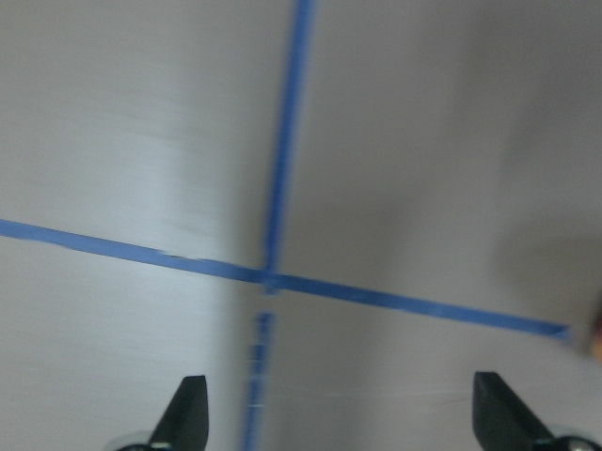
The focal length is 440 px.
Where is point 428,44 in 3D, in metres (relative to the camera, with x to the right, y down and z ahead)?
(0.067, -0.098, 0.235)

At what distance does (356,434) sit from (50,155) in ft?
0.914

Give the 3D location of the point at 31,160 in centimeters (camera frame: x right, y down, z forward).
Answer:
(-16.8, -4.0, 26.6)

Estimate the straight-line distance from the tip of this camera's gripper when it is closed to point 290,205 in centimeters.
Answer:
12.9

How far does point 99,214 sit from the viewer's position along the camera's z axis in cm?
27.4

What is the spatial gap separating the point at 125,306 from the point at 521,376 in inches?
10.72

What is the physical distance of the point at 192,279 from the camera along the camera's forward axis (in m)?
0.285

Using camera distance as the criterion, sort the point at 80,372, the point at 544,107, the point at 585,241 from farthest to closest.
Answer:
1. the point at 80,372
2. the point at 585,241
3. the point at 544,107

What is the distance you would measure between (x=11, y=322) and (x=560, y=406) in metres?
0.386

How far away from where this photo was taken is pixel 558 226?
0.262 m

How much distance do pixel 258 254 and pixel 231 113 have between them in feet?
0.289

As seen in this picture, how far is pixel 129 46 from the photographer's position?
0.243 meters

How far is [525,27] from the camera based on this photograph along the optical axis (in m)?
0.230

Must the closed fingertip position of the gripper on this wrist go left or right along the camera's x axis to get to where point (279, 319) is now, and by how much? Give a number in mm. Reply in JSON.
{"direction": "left", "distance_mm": 29}

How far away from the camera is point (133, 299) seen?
0.957 ft

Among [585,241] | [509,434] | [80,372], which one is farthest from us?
[80,372]

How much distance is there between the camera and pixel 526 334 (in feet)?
0.935

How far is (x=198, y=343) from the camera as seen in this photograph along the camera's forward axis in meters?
0.299

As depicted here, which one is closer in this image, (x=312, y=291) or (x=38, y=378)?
(x=312, y=291)

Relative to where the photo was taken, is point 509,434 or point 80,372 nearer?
point 509,434

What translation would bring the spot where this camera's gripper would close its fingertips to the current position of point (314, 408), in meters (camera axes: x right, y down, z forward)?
(-0.005, 0.073, 0.151)

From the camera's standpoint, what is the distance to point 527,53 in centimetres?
23.4

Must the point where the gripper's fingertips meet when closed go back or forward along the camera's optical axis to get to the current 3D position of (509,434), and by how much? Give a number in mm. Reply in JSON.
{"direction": "back", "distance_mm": 41}

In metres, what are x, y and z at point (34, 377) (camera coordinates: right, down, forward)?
(-0.197, 0.111, 0.315)

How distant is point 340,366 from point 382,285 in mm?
67

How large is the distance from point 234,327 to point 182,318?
0.118ft
